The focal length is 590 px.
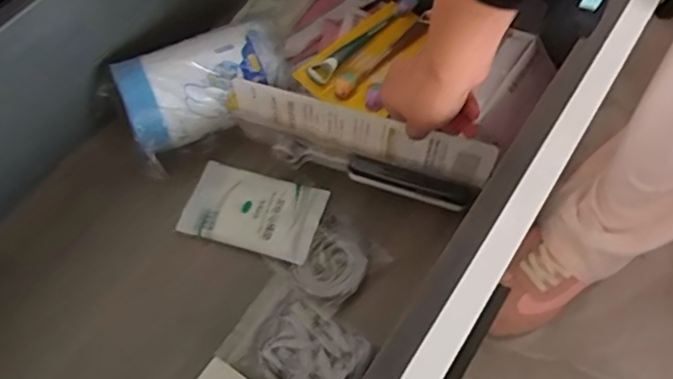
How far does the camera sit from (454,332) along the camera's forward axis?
31.6cm

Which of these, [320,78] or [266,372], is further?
[320,78]

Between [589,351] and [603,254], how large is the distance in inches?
4.43

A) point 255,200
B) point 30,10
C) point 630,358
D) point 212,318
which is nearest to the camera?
point 30,10

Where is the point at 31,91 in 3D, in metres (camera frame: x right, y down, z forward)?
(-0.247, -0.079, 0.475)

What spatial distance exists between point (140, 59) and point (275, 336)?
10.49 inches

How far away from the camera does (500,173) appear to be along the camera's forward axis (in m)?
0.387

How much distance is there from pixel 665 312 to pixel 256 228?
450mm

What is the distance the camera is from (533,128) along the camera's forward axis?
406 millimetres

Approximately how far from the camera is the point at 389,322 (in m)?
0.486

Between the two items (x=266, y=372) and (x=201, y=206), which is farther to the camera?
(x=201, y=206)

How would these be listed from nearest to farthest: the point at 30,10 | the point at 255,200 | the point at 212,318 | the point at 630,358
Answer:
the point at 30,10 → the point at 212,318 → the point at 255,200 → the point at 630,358

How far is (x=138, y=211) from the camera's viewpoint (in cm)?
54.2

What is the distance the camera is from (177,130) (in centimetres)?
51.6

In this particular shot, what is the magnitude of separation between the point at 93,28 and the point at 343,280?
0.307 m

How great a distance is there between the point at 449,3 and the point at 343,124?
0.179 meters

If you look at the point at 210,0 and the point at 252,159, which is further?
the point at 210,0

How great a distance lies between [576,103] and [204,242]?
0.326 m

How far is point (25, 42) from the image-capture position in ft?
1.467

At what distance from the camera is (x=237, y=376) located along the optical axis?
1.507 feet

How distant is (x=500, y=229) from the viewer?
343mm

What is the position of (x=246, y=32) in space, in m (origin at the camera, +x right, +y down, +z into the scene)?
(-0.083, -0.145, 0.541)

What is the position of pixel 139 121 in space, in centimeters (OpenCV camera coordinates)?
(-16.9, -5.8, 50.1)
